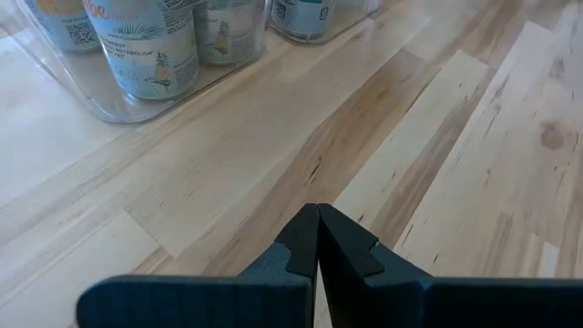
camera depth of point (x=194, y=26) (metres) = 0.201
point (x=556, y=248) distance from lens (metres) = 0.192
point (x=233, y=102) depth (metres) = 0.220
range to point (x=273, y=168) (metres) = 0.194
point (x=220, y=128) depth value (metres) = 0.205
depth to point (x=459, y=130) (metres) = 0.240
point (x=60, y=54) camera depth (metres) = 0.216
